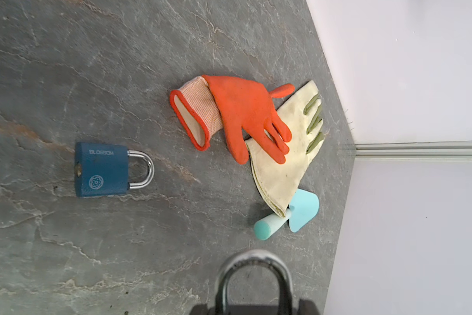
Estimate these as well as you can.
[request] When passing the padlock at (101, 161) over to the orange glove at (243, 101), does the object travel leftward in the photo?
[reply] no
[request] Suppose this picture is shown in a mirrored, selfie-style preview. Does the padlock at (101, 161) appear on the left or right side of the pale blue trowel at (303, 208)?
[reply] right
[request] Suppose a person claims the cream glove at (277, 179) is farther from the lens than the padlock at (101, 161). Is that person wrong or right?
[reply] right
